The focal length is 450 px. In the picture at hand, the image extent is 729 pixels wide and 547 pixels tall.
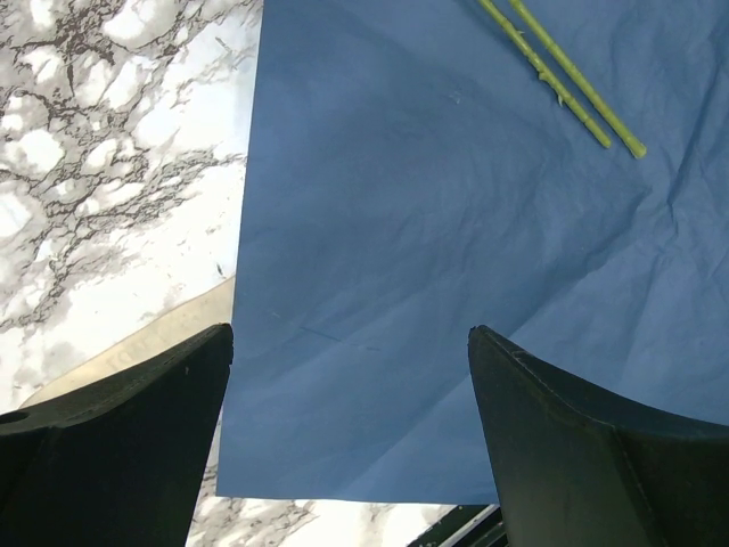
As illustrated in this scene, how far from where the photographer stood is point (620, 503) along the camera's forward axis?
0.063 m

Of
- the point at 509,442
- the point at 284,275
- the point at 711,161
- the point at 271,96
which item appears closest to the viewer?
the point at 509,442

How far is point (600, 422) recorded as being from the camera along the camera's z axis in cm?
7.1

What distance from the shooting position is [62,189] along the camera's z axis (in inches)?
9.76

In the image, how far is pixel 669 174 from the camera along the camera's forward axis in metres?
0.281

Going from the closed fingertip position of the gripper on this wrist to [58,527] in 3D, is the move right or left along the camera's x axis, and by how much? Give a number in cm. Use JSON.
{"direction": "left", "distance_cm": 4.2}

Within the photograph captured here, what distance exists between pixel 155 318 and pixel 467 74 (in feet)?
0.771

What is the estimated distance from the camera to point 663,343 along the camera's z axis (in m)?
0.312

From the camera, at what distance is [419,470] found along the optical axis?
31.7 centimetres

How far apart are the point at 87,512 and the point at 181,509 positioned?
0.041 metres

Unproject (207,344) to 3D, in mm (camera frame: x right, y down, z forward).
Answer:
(-46, 19, 129)

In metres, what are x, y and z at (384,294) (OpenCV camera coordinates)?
(0.010, 0.009, 0.270)

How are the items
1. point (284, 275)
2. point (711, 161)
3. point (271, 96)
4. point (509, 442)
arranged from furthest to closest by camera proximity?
point (711, 161) > point (284, 275) > point (271, 96) > point (509, 442)

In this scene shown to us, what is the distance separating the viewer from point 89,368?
0.277 meters

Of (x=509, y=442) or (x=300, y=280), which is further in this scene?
(x=300, y=280)

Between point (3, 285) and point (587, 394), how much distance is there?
30.9cm

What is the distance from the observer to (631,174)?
0.912 feet

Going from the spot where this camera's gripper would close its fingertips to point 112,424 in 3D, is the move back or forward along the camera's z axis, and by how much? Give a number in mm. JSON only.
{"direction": "back", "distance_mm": 68}

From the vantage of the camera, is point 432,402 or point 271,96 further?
point 432,402

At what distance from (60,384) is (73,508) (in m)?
0.255

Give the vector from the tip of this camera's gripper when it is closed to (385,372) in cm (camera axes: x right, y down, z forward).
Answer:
(1.8, 4.2, 14.1)

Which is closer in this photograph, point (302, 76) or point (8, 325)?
point (302, 76)

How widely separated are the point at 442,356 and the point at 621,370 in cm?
13.3

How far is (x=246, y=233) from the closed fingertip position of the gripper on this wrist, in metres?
0.113

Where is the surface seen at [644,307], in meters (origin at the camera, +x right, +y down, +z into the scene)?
(0.190, 0.019, 0.304)

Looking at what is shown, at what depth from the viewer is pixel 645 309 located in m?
0.305

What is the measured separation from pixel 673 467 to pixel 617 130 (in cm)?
27.0
